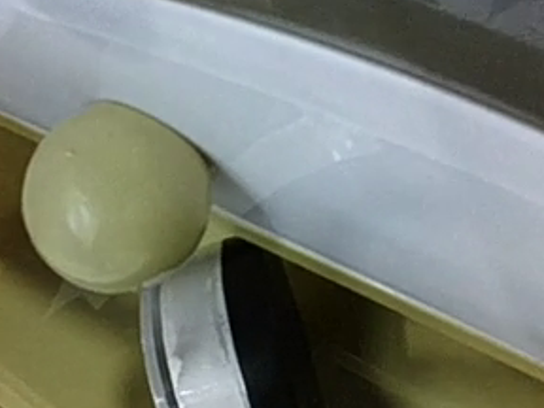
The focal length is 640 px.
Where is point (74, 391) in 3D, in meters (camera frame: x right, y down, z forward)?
(-0.061, 0.058, 0.187)

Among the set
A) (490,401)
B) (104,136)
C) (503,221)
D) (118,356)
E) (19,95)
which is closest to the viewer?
(503,221)

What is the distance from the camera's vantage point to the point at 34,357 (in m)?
0.194

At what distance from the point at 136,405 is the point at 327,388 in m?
0.057

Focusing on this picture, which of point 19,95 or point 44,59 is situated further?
point 19,95

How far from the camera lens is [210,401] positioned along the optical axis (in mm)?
121

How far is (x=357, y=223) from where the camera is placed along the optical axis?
9.2 centimetres

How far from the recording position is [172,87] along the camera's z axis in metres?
0.079

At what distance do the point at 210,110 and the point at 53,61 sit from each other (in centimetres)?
2.8

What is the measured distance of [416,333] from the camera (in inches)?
6.90

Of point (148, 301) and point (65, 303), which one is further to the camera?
point (65, 303)

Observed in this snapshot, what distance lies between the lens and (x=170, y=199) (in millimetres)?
89

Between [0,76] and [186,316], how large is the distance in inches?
2.31

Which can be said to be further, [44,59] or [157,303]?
[157,303]

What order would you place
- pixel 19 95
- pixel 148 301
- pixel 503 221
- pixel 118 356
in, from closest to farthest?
pixel 503 221
pixel 19 95
pixel 148 301
pixel 118 356

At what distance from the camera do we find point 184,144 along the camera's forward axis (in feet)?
0.301

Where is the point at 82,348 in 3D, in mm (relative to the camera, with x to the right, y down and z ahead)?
(-60, 45, 192)

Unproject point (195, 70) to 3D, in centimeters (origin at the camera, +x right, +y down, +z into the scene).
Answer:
(-0.9, -1.5, 7.3)

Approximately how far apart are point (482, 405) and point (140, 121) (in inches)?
4.98

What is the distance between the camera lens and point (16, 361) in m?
0.195

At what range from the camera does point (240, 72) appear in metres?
0.069

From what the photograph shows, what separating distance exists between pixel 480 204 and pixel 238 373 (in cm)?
6.8

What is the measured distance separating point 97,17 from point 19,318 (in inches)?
6.09
